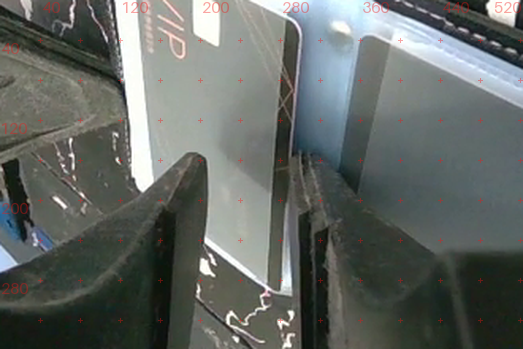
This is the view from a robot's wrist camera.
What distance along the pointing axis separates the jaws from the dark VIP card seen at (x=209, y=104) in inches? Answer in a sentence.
The forward distance from the fingertips along the tool axis to the dark VIP card seen at (x=209, y=104) is 0.6 inches.
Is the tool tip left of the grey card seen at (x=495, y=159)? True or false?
True
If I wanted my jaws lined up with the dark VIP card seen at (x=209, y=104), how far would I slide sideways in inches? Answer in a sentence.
Measured left/right from the fingertips, the dark VIP card seen at (x=209, y=104) sits 0.4 inches left.
